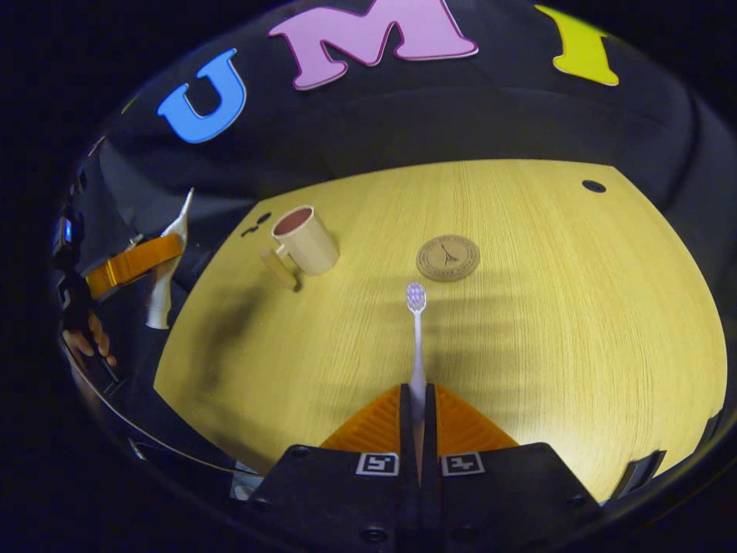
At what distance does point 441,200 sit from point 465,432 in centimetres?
44.0

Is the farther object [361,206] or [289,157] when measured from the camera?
[289,157]

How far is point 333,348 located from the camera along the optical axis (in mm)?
303

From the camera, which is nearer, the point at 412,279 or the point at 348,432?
the point at 348,432

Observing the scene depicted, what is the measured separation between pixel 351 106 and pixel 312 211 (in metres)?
0.29

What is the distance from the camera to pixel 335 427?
9.07 inches

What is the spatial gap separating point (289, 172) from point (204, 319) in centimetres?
47.5

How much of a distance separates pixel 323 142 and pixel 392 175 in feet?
0.65

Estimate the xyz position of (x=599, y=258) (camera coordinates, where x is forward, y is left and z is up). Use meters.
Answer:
(0.234, -0.321, 0.033)

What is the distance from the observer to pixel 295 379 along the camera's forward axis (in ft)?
0.95

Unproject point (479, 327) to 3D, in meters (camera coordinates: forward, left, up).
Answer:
(0.252, -0.123, -0.066)

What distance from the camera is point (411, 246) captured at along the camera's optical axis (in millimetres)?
377

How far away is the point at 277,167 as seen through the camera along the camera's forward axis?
0.59m

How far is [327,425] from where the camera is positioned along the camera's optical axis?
234 mm

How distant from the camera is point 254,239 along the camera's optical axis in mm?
575

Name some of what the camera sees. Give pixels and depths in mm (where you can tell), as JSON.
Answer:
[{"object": "pale wooden worktop", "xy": [567, 322], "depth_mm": 208}, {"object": "coaster", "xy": [448, 257], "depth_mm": 332}, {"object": "toothbrush", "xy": [417, 339]}]

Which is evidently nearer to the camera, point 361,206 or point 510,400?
point 510,400

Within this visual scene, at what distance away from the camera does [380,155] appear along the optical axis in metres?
0.53
